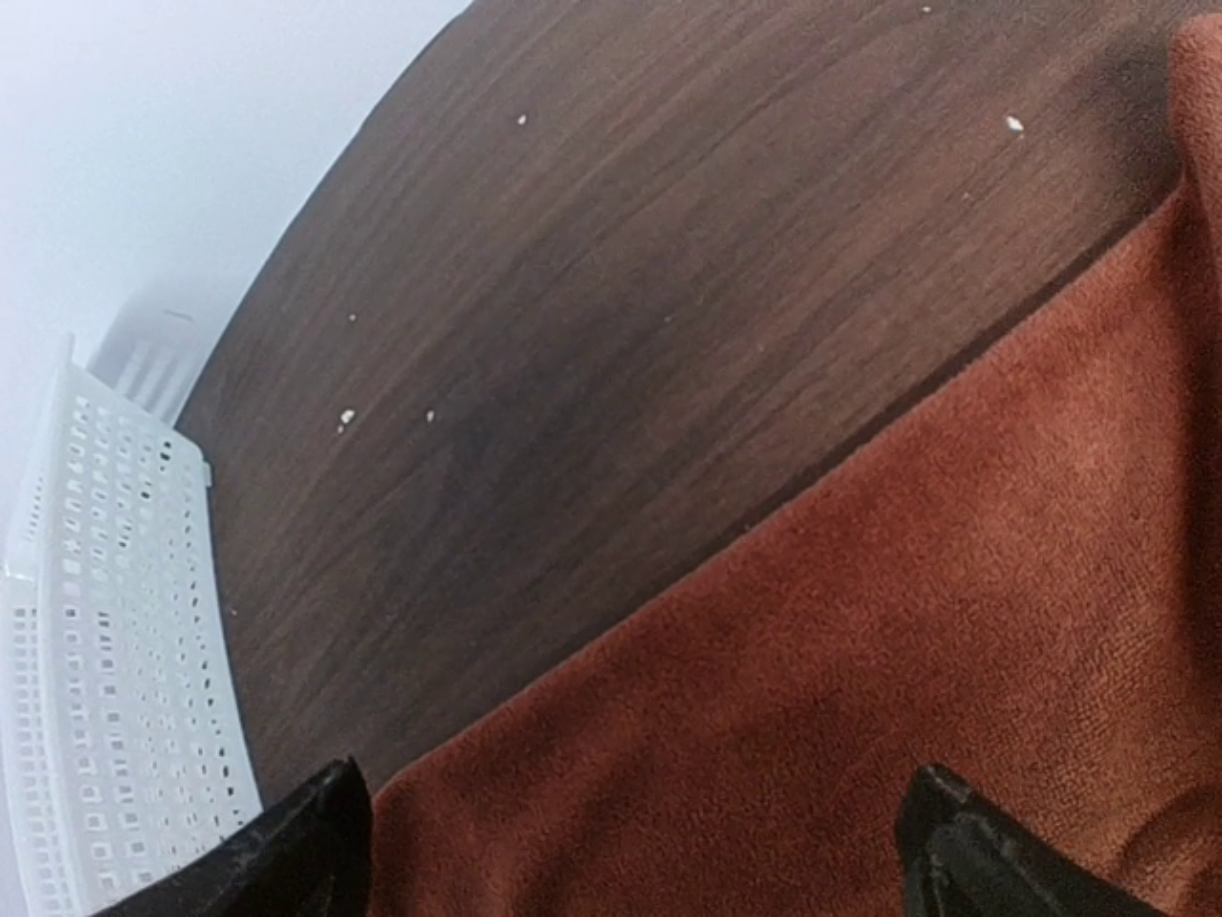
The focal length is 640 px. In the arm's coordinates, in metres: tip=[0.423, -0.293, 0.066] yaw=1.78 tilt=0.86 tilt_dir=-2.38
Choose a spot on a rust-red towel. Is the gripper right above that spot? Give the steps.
Rust-red towel: pixel (990, 600)
Going straight down, the gripper lands at: (743, 768)
Offset right in the picture ~ 0.054 m
Offset up in the picture ~ 0.033 m
Picture right, in the arm's axes = (cos(yaw), sin(yaw)) = (cos(1.78), sin(1.78)) = (-0.208, 0.978)
Picture up, in the arm's axes = (-sin(yaw), cos(yaw)) = (-0.978, -0.208)
Move = offset right * picture right + offset up * picture up = 0.054 * (-0.208, 0.978) + 0.033 * (-0.978, -0.208) = (-0.044, 0.046) m
Target = tip + move = (0.423, -0.293) + (-0.044, 0.046) = (0.379, -0.247) m
Distance to move = sqrt((-0.044)**2 + 0.046**2) = 0.064 m
Lined up (within 0.02 m)? 0.064 >= 0.02, so no
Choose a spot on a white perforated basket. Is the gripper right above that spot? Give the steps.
White perforated basket: pixel (128, 778)
Going straight down, the gripper lands at: (743, 768)
Offset right in the picture ~ -0.205 m
Offset up in the picture ~ -0.035 m
Picture right, in the arm's axes = (cos(yaw), sin(yaw)) = (cos(1.78), sin(1.78)) = (-0.208, 0.978)
Picture up, in the arm's axes = (-sin(yaw), cos(yaw)) = (-0.978, -0.208)
Move = offset right * picture right + offset up * picture up = -0.205 * (-0.208, 0.978) + (-0.035) * (-0.978, -0.208) = (0.077, -0.193) m
Target = tip + move = (0.423, -0.293) + (0.077, -0.193) = (0.500, -0.486) m
Distance to move = sqrt(0.077**2 + (-0.193)**2) = 0.208 m
Lined up (within 0.02 m)? 0.208 >= 0.02, so no
